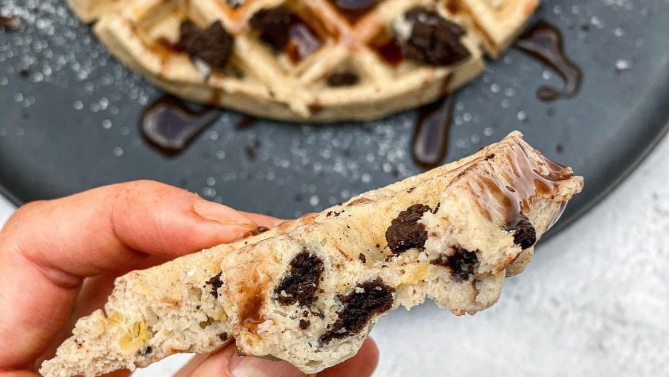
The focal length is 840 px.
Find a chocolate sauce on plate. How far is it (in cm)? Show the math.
Pixel: (174, 124)
Endpoints: (141, 130), (220, 115)
Apparent size = √((220 - 141)² + (130 - 115)²) = 80 px
Actual size ≈ 2.6 cm
Depth = focal length · actual size / apparent size = 840 · 2.6 / 80 = 27.3 cm
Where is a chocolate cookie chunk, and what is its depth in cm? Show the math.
Pixel: (433, 39)
Endpoints: (404, 16), (465, 58)
Apparent size = √((465 - 404)² + (58 - 16)²) = 74 px
Actual size ≈ 2.3 cm
Depth = focal length · actual size / apparent size = 840 · 2.3 / 74 = 26.1 cm
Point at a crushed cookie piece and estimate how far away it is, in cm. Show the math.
Pixel: (360, 309)
Endpoints: (321, 342), (387, 285)
Apparent size = √((387 - 321)² + (342 - 285)²) = 87 px
Actual size ≈ 1.7 cm
Depth = focal length · actual size / apparent size = 840 · 1.7 / 87 = 16.4 cm
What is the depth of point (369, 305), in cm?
16.4
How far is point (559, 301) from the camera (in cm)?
28.2
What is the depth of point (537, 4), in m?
0.267
